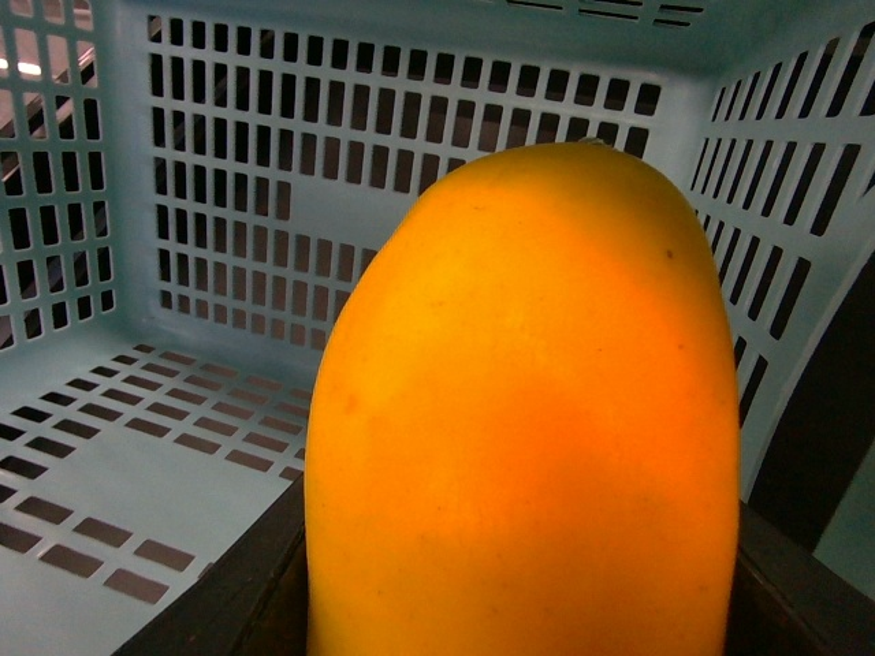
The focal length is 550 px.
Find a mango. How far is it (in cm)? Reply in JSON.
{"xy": [527, 412], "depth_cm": 6.1}
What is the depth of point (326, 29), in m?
0.274
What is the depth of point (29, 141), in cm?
27.7
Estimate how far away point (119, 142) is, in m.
0.319
